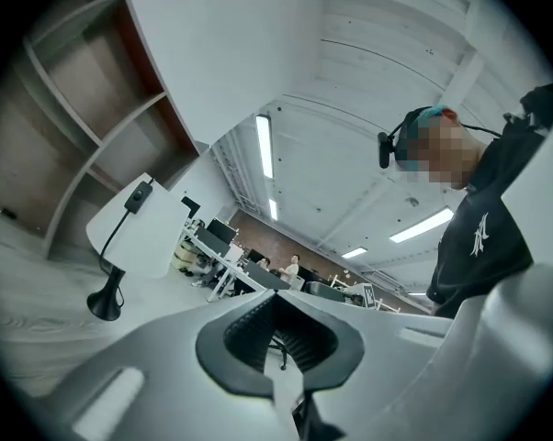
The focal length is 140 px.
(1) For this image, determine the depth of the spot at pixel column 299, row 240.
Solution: 4.858 metres.
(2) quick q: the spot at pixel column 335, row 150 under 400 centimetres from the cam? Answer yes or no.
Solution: Yes.
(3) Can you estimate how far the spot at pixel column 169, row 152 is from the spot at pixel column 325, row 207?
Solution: 3.314 metres.
